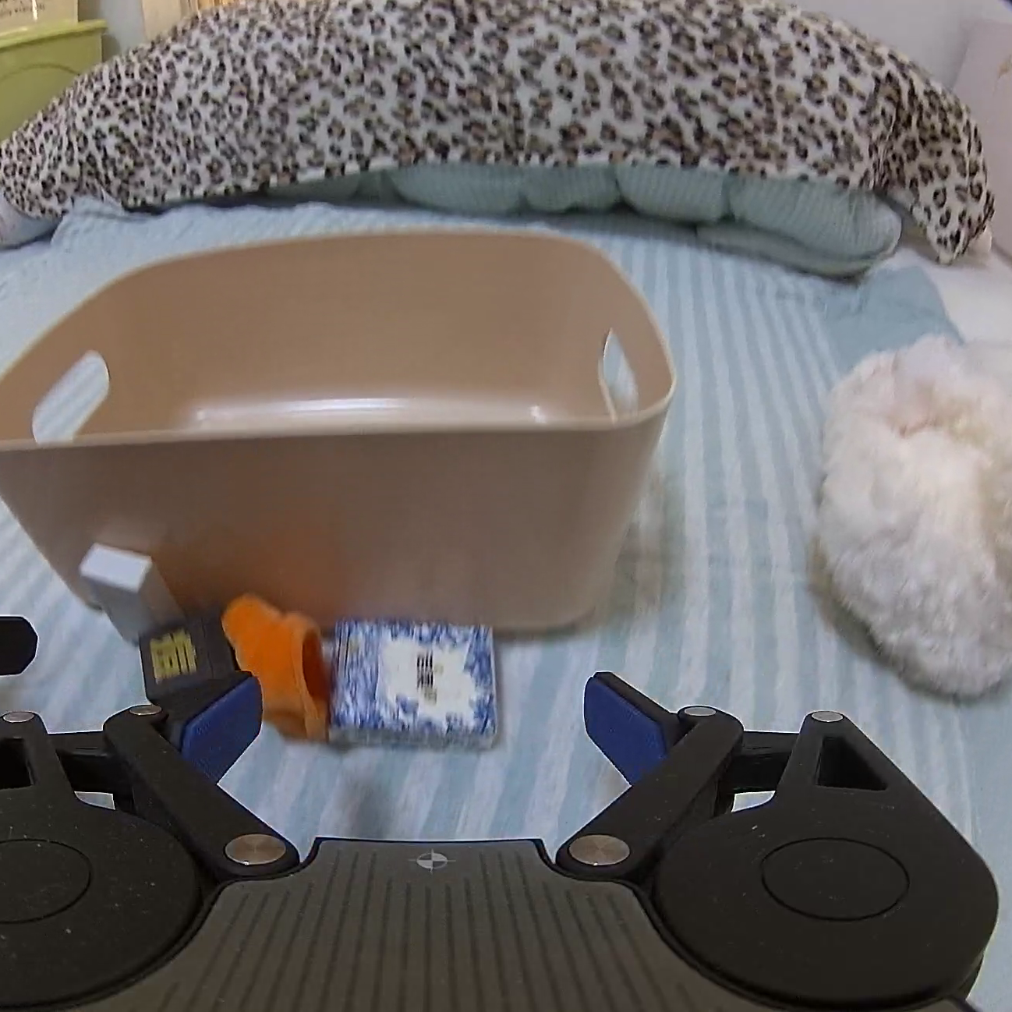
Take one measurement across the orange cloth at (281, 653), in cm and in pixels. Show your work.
Physical size ~ 5.9 cm
Edge pixels: (255, 596), (321, 741)
Size in the image = sqrt((321 - 255)**2 + (741 - 596)**2) = 159 px
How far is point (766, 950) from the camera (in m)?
0.038
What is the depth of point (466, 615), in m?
0.234
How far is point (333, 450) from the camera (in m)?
0.168
